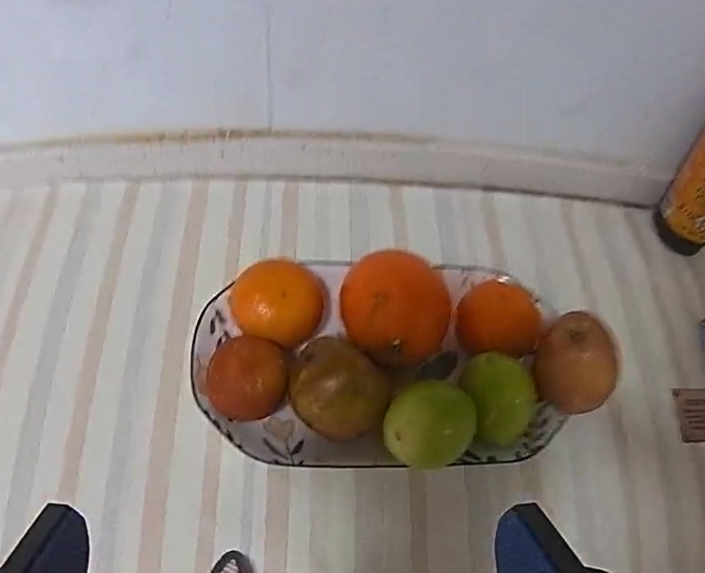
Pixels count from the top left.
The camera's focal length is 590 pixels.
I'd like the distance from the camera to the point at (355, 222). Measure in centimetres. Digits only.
50
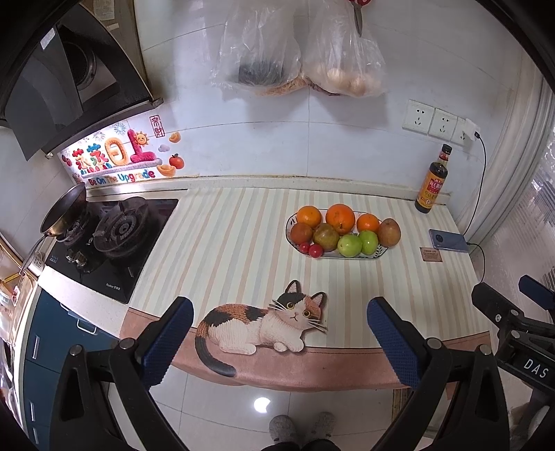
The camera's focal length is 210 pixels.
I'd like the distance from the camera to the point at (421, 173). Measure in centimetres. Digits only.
56
